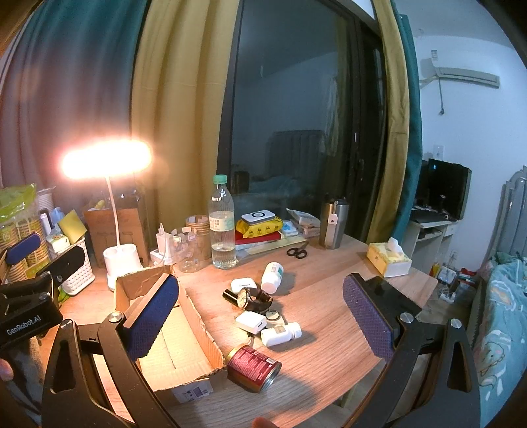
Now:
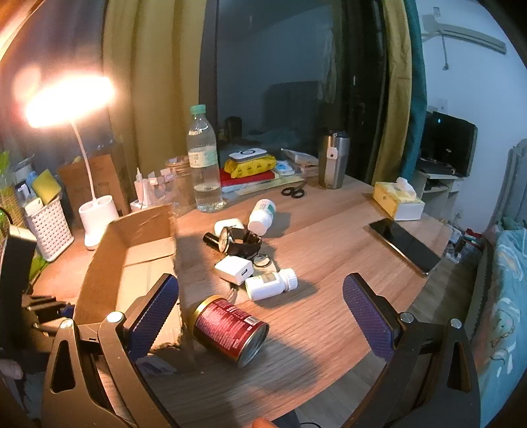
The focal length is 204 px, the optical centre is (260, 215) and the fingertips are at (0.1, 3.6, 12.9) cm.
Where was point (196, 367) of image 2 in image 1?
[224, 395]
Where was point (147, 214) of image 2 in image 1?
[169, 268]
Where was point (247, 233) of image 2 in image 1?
[260, 292]
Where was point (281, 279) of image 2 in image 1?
[289, 331]
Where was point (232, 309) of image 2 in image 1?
[256, 353]
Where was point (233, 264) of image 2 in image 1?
[250, 318]
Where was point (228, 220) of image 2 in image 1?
[243, 279]
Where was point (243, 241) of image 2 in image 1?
[256, 298]
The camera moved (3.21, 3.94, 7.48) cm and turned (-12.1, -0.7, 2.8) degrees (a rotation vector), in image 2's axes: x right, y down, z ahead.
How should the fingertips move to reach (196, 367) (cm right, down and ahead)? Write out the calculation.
Match in image 1: (224, 395)
Lens distortion: too large to triangulate
Depth by eye ≈ 15.5 cm
Right of the camera ≈ -6.5 cm
Down from the camera ≈ 15.4 cm
From the fingertips = (right, down, depth) - fingertips = (-6.5, 15.4, 15.5) - (0.1, 3.6, 12.9) = (-6.6, 11.8, 2.6) cm
Would closing now pinch that exact spot? no
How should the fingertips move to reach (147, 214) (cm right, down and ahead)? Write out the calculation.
Match in image 1: (169, 268)
Lens distortion: too large to triangulate
Depth by eye ≈ 31.1 cm
Right of the camera ≈ -19.5 cm
Down from the camera ≈ -0.2 cm
From the fingertips = (right, down, depth) - fingertips = (-19.5, -0.2, 31.1) - (0.1, 3.6, 12.9) = (-19.6, -3.8, 18.2) cm
Would closing now pinch that exact spot? no
